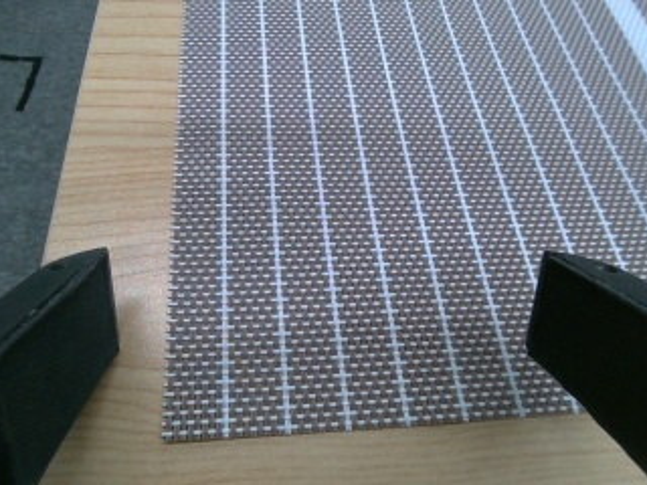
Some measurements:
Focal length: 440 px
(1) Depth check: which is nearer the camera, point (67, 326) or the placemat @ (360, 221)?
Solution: point (67, 326)
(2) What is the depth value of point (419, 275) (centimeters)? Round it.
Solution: 11
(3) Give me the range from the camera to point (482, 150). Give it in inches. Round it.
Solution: 5
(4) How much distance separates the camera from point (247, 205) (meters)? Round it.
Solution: 0.11
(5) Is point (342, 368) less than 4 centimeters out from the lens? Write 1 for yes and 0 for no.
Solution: 0
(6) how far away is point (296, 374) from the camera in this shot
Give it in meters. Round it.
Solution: 0.10
